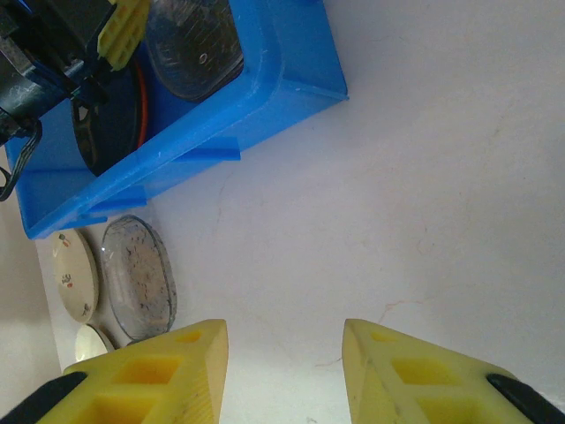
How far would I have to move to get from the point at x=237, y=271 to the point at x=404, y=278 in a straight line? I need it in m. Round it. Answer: About 0.15 metres apart.
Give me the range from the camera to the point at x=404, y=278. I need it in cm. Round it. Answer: 21 centimetres from the camera.
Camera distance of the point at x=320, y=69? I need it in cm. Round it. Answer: The depth is 19 centimetres.
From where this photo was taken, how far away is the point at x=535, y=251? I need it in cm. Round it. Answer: Its depth is about 17 centimetres.
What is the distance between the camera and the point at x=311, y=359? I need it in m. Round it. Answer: Close to 0.26 metres.
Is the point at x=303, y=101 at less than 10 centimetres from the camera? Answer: no
